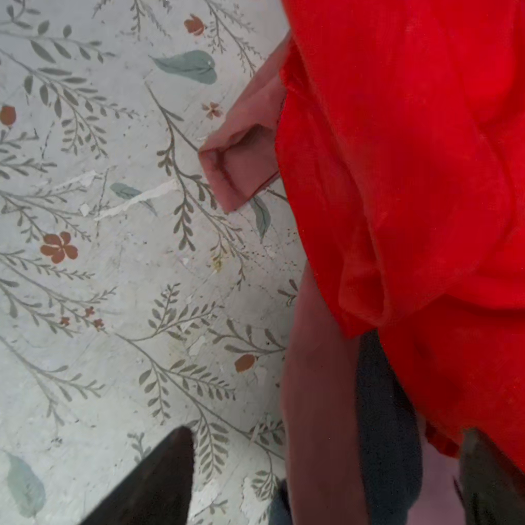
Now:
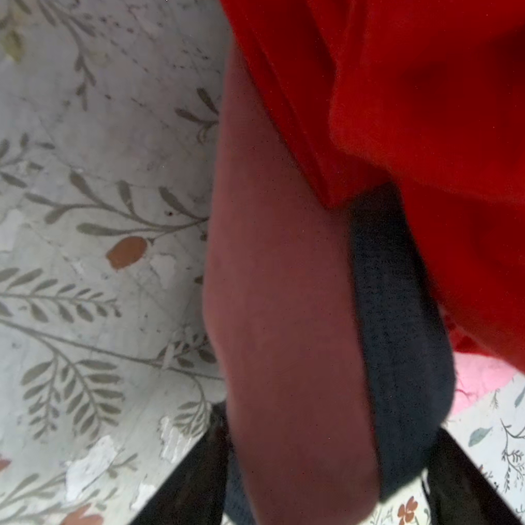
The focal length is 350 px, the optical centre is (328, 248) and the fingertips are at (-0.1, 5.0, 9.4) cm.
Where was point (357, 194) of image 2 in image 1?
[360, 333]
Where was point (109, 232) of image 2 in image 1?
[238, 350]
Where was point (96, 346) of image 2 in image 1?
[220, 416]
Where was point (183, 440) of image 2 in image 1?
[255, 500]
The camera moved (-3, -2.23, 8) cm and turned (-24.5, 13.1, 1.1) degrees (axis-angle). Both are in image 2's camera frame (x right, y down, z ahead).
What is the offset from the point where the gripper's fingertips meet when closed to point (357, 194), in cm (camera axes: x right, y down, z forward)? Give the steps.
Same point in image 1: (360, 333)
Lens distortion: small
With the camera's turn undone = (360, 333) rotated by (24.5, -13.1, -1.1) degrees = (279, 180)
Disparity in x = 279 - 357 = -78 px
Pixels from centre = 279 - 328 = -49 px
Depth = (focal length × move right - pixels from centre × move ahead) / disparity = (350 × (-3) - (-49) × 8) / (-78) = (-1050 - (-392)) / (-78) = -658 / (-78) = 8.4 cm
Right of the camera = (x - centre x) × depth / focal length = (357 - 328) × 8.4 / 350 = 0.7 cm
Down from the camera = (y - centre y) × depth / focal length = (194 - 248) × 8.4 / 350 = -1.3 cm
Offset = (right, down, depth) - fingertips = (0.7, -1.3, 8.4) - (-0.1, 5.0, 9.4) = (0.8, -6.3, -1.0) cm
Between the fingers? no
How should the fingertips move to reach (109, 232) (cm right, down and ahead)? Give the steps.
Same point in image 1: (238, 350)
Lens distortion: small
With the camera's turn undone = (238, 350) rotated by (24.5, -13.1, -1.1) degrees = (150, 201)
Disparity in x = 150 - 109 = 41 px
Pixels from centre = 150 - 328 = -178 px
Depth = (focal length × move right - pixels from centre × move ahead) / disparity = (350 × (-3) - (-178) × 8) / 41 = (-1050 - (-1424)) / 41 = 374 / 41 = 9.1 cm
Right of the camera = (x - centre x) × depth / focal length = (109 - 328) × 9.1 / 350 = -5.7 cm
Down from the camera = (y - centre y) × depth / focal length = (232 - 248) × 9.1 / 350 = -0.4 cm
Offset = (right, down, depth) - fingertips = (-5.7, -0.4, 9.1) - (-0.1, 5.0, 9.4) = (-5.6, -5.4, -0.3) cm
Between the fingers? no
